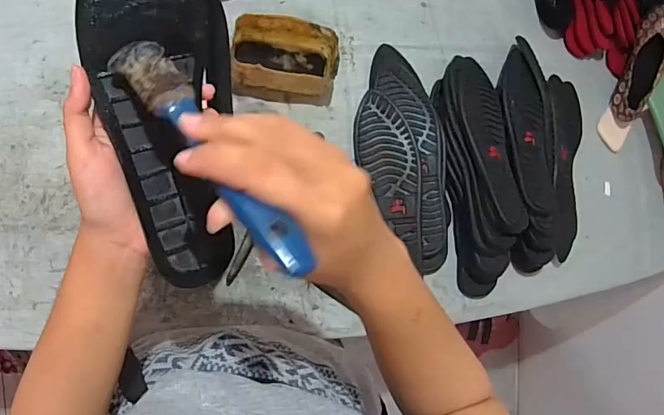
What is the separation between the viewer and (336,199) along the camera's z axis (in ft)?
0.747

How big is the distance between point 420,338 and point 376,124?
0.340 metres

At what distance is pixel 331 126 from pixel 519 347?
3.800 feet

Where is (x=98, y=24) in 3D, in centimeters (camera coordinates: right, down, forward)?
(-13.0, -10.6, 25.0)

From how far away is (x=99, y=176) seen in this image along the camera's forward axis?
0.258 m

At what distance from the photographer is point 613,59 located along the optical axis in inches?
28.76

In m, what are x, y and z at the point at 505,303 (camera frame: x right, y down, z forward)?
(0.234, 0.126, 0.626)

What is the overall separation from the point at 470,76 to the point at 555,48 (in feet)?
0.766

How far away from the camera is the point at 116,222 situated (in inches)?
10.63

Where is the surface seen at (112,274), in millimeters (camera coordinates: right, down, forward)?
(-134, 43, 285)

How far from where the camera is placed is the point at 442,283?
2.005 ft

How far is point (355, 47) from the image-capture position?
632 millimetres

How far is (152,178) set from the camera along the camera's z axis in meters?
0.283

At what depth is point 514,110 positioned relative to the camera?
622mm

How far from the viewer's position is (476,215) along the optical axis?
0.582 metres

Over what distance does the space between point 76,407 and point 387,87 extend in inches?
19.47
